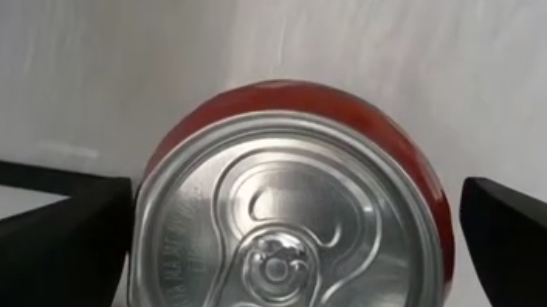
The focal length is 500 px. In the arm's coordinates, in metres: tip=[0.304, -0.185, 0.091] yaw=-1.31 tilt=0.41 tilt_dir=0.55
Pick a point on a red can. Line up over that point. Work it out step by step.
Red can: at (288, 245)
Going straight down, the gripper lands at: (292, 198)
Error right in the picture ≈ 0.000 m
Error up in the picture ≈ -0.006 m
Picture right, in the arm's axes = (cos(yaw), sin(yaw)) = (cos(-1.31), sin(-1.31)) = (0.258, -0.966)
Picture up, in the arm's axes = (-sin(yaw), cos(yaw)) = (0.966, 0.258)
Move = error right × picture right + error up × picture up = 0.000 × (0.258, -0.966) + (-0.006) × (0.966, 0.258) = (-0.006, -0.002) m
New position = tip + move = (0.304, -0.185) + (-0.006, -0.002) = (0.298, -0.187) m
Length of the move = √((-0.006)² + (-0.002)²) = 0.006 m
Lined up to begin with (within 0.02 m)? 0.006 < 0.02, so yes
